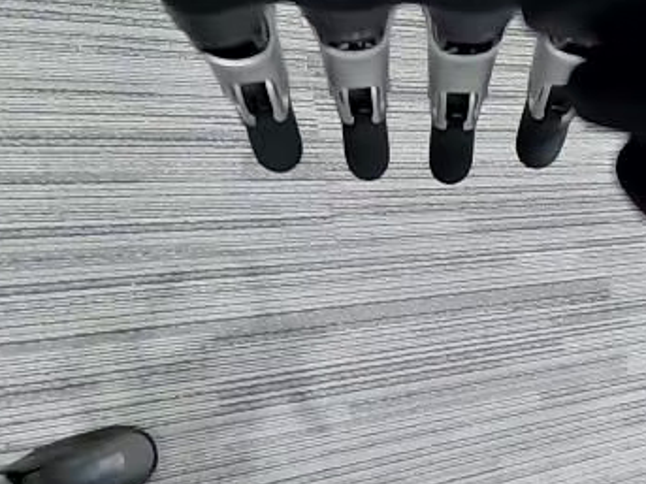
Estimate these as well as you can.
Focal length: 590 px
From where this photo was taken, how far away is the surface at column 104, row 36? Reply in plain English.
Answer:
The estimated depth of the surface at column 104, row 36 from the camera is 68 cm.
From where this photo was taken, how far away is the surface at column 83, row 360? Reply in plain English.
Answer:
The estimated depth of the surface at column 83, row 360 from the camera is 60 cm.
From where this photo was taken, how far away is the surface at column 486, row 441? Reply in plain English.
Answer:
The estimated depth of the surface at column 486, row 441 from the camera is 65 cm.
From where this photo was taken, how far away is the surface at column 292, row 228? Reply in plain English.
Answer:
The estimated depth of the surface at column 292, row 228 from the camera is 67 cm.
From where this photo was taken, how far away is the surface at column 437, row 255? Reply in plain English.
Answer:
The estimated depth of the surface at column 437, row 255 from the camera is 70 cm.
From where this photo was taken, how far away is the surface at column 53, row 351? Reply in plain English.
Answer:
The estimated depth of the surface at column 53, row 351 from the camera is 60 cm.
